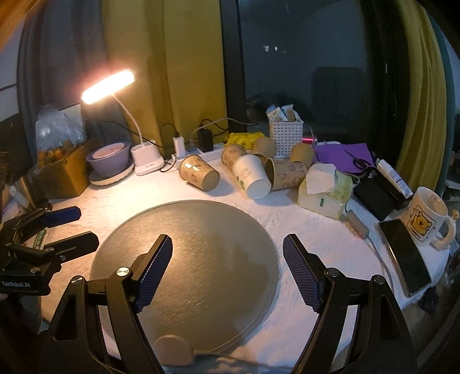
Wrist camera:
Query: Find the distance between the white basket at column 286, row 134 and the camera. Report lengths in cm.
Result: 48 cm.
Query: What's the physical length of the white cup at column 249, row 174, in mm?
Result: 100 mm.
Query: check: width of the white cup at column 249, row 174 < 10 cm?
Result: Yes.
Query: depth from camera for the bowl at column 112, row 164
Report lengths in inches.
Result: 18 in.
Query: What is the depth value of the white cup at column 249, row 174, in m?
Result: 0.35 m.
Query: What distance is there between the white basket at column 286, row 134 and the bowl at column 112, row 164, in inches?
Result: 21 in.
